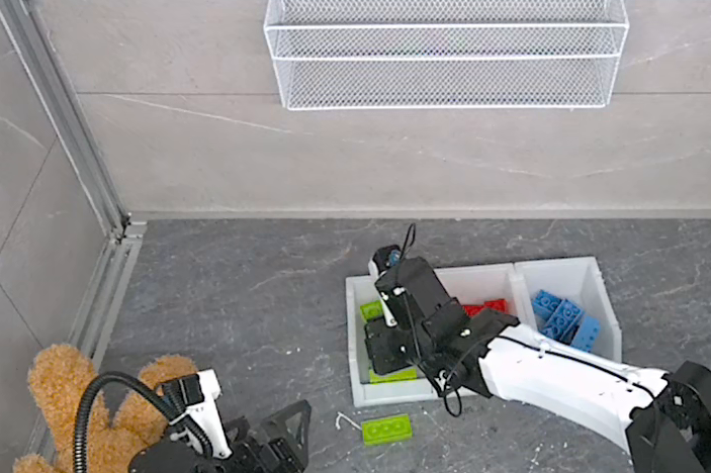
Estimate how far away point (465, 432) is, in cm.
98.1
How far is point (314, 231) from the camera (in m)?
1.214
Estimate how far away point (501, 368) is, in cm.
69.1
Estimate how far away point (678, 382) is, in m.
0.590
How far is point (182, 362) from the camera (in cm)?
97.4
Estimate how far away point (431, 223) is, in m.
1.228
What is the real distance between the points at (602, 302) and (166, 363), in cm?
59.5
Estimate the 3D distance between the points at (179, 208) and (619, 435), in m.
0.920
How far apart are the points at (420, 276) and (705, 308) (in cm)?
55.7
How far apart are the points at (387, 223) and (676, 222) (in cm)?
48.3
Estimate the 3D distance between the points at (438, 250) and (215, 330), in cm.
36.8
